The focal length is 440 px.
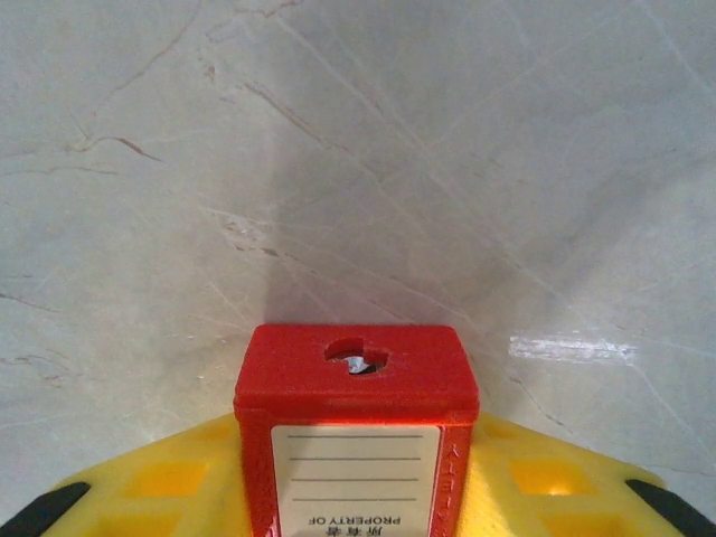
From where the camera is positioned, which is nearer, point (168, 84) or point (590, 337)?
point (168, 84)

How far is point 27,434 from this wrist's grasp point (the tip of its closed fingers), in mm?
73

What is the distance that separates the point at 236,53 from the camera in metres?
0.065

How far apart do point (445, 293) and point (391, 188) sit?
0.023 meters

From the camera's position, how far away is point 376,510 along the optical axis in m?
0.076

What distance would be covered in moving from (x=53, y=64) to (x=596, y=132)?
0.281 ft

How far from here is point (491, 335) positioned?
0.285 feet

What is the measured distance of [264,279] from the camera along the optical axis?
8.1cm

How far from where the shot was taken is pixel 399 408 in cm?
6.7

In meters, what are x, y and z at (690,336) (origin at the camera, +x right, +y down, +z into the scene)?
(0.068, 0.013, 0.087)

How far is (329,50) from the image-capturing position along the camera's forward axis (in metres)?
0.065

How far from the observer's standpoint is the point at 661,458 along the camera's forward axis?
102 millimetres

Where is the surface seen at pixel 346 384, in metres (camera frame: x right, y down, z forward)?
(-0.001, 0.018, 0.068)

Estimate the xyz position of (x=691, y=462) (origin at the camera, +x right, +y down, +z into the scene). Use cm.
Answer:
(8.0, 4.5, 10.3)

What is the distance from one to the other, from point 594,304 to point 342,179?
0.054 m

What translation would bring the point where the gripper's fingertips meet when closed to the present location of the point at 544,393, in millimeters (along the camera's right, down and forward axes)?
(40, -9, 1)

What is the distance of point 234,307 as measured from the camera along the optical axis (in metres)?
0.084

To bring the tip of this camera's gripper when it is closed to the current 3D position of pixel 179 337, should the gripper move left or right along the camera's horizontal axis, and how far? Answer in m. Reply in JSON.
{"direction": "left", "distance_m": 0.035}

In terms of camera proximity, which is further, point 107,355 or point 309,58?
point 107,355

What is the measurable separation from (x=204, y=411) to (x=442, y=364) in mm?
54

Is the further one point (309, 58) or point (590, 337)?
point (590, 337)

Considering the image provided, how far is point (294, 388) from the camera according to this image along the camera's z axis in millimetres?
67

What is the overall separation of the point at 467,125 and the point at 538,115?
1.1 centimetres
